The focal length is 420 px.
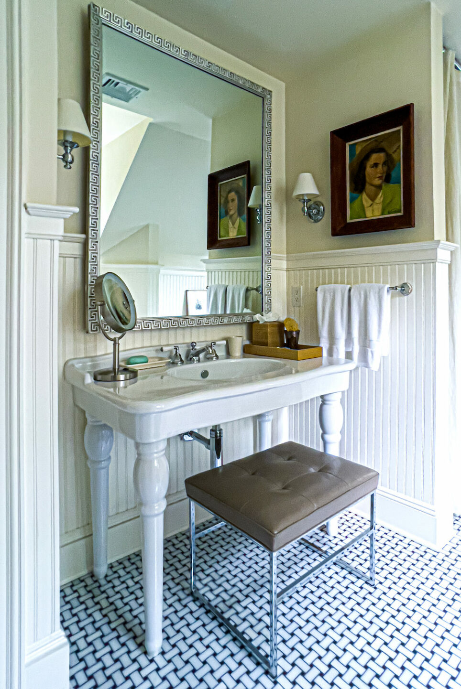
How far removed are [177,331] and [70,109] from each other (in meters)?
0.91

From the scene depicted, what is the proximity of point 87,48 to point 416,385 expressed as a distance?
1854 millimetres

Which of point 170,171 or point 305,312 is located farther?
point 305,312

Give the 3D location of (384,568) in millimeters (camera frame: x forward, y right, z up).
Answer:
(1688, 613, -893)

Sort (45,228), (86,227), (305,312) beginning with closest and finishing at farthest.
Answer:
(45,228) → (86,227) → (305,312)

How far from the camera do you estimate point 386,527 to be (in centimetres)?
199

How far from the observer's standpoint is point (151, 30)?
173 cm

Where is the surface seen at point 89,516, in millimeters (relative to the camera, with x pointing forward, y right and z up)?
(1657, -552, -673)

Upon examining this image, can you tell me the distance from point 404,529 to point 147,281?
5.19ft

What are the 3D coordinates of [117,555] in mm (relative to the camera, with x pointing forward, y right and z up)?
(1750, -464, -871)

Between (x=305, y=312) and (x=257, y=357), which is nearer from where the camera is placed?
(x=257, y=357)

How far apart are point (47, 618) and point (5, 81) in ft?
4.51

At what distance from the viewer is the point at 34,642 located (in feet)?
3.65

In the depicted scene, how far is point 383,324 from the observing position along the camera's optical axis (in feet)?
6.10

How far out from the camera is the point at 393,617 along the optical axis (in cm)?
142

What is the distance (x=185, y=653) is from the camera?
1281mm

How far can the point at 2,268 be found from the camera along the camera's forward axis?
1037mm

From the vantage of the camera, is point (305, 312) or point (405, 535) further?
point (305, 312)

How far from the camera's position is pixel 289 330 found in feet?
6.37

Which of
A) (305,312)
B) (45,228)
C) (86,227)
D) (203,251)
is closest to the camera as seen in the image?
(45,228)

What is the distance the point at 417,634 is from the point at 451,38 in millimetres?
2391

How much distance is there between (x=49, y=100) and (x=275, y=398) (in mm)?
1089

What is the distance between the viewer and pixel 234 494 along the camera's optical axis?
1344mm
